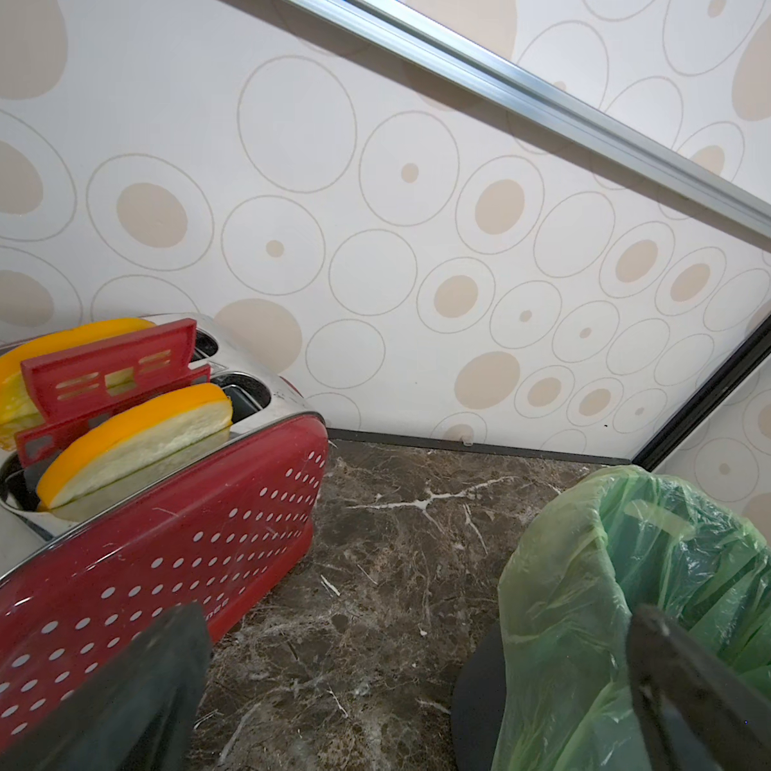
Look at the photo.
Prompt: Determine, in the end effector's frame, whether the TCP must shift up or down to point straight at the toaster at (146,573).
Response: Down.

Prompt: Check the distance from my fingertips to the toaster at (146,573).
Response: 201 millimeters.

